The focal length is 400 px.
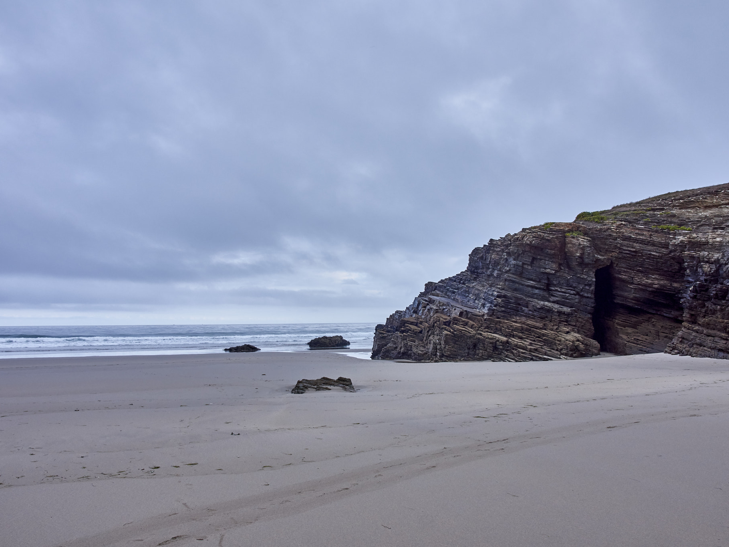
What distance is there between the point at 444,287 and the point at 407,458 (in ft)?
90.0

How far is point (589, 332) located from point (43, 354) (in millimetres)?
36762

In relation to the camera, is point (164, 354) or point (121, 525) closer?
point (121, 525)

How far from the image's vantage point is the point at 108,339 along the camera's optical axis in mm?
50818

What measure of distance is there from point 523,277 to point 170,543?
23466 millimetres

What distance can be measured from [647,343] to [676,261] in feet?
15.1

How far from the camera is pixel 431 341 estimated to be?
24.3 m

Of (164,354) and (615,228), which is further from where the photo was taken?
(164,354)

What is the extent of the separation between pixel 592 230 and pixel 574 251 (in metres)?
2.21

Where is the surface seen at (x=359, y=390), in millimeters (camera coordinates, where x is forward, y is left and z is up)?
(11140, 125, -3303)

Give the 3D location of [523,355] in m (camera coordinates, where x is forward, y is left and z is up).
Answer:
(19.89, -8.10, -4.18)

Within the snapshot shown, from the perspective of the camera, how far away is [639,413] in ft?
22.3

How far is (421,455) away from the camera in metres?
4.85

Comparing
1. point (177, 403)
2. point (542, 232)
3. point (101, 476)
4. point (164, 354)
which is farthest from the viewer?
point (164, 354)

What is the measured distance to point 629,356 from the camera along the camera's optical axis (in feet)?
59.1

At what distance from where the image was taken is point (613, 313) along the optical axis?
75.1 feet

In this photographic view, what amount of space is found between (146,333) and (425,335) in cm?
6699

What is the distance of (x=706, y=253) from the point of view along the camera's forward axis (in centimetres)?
1846

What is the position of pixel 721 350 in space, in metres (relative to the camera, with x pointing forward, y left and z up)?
(16.60, -15.41, -3.33)

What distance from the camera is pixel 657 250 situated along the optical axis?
2107 centimetres

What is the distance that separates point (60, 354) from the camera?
97.2 ft

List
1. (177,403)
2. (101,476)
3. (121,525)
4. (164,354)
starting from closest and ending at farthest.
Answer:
(121,525) < (101,476) < (177,403) < (164,354)

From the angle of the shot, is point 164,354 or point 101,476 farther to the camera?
point 164,354
